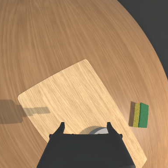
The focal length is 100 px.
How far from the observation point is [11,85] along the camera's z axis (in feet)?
0.633

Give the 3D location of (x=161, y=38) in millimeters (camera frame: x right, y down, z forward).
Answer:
(625, -372, 534)

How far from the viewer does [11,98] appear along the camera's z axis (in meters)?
0.186

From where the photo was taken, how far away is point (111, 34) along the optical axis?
401mm

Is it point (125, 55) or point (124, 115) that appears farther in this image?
point (125, 55)

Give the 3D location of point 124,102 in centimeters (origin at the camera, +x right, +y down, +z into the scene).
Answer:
(14.5, 6.8, 31.7)

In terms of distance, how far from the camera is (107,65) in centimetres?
32.9

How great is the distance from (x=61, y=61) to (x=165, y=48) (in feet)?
2.638

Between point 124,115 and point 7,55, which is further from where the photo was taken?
point 124,115

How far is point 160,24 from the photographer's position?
485 mm

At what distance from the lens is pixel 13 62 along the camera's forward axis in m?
0.207

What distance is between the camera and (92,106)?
263 millimetres

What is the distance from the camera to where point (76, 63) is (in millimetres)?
280

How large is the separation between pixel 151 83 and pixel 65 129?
0.491 m

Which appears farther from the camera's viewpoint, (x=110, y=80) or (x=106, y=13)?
(x=106, y=13)

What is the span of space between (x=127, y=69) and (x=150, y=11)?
2.205 feet

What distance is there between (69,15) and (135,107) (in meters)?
0.470
